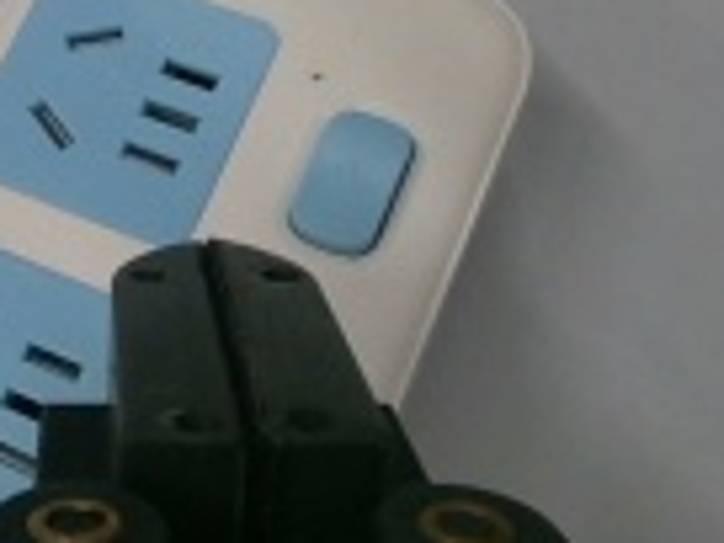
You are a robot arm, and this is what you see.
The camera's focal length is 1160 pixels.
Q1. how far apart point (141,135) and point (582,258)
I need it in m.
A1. 0.067 meters

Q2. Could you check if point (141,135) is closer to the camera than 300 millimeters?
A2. yep

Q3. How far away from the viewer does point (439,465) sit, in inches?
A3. 6.6 inches

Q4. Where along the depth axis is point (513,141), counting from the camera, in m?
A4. 0.182 meters

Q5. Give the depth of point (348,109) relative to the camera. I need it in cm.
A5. 15.0 centimeters

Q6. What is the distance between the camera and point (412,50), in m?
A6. 0.155 meters

